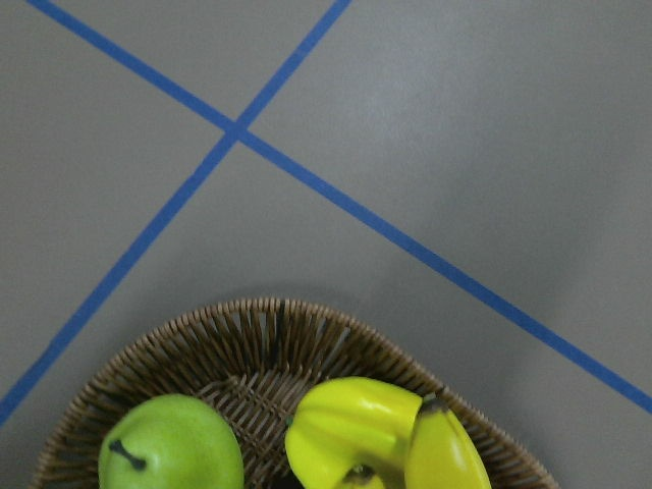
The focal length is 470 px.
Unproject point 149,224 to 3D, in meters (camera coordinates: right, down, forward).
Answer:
(-0.113, -0.012, 0.301)

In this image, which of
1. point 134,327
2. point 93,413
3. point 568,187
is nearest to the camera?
point 93,413

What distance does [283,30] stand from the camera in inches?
13.31

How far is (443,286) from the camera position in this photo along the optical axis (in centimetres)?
31.7

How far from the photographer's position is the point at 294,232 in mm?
311

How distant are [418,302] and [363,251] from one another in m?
0.050

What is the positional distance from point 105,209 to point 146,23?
13.5 cm

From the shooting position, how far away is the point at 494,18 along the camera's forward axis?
36.2 centimetres

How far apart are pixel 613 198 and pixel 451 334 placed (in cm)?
16.3

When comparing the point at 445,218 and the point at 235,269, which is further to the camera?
the point at 445,218

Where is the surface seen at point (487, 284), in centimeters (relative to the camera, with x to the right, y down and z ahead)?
(11.0, 2.9, 32.1)

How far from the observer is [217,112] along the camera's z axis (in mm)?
320

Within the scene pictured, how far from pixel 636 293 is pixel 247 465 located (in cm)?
28.9

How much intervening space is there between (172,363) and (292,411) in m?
0.074

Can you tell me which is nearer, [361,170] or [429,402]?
[429,402]

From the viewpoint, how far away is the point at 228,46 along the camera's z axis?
33.0cm

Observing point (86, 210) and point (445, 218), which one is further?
point (445, 218)

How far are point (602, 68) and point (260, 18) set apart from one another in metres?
0.266

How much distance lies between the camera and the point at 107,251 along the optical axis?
29.4cm

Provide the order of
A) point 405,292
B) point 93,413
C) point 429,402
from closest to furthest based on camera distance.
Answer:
point 429,402
point 93,413
point 405,292

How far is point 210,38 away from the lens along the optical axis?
33.0 cm

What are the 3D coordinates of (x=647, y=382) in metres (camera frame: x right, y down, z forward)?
(0.222, 0.096, 0.323)

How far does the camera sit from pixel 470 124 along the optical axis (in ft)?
1.123
